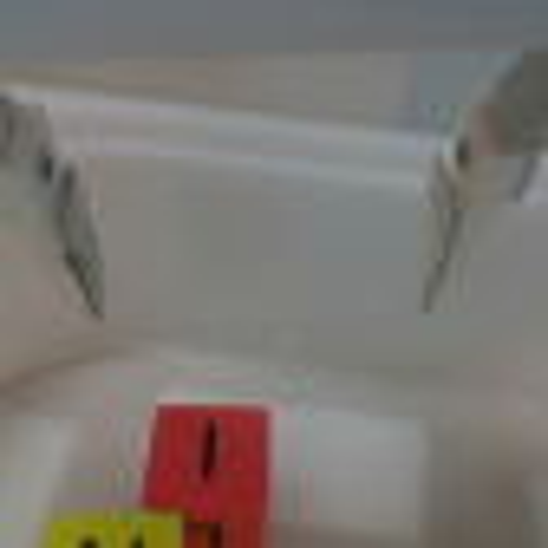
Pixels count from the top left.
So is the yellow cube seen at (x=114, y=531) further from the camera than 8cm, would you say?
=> Yes.
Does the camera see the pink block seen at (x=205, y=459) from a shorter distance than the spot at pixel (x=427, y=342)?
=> Yes.
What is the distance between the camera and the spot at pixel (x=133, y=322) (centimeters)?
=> 26.0
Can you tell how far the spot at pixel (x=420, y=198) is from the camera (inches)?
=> 8.7
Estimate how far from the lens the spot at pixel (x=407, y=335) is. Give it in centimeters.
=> 25.8
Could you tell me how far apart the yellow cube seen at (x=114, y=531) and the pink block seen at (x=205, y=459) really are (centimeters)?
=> 3.0
